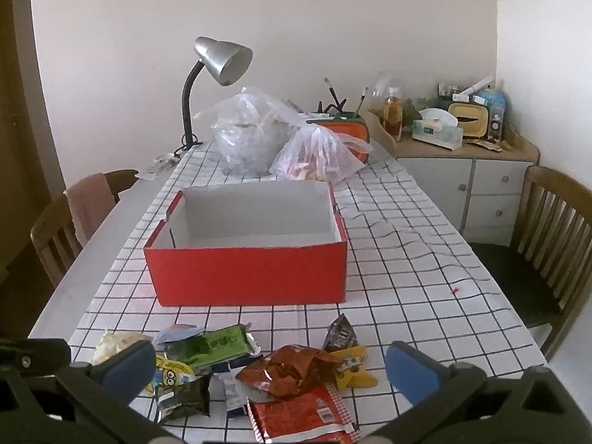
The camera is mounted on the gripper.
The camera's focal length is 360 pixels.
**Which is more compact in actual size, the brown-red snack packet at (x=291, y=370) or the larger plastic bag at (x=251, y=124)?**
brown-red snack packet

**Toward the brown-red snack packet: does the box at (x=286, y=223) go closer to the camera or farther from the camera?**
closer

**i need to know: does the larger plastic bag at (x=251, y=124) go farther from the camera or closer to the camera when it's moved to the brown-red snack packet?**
closer

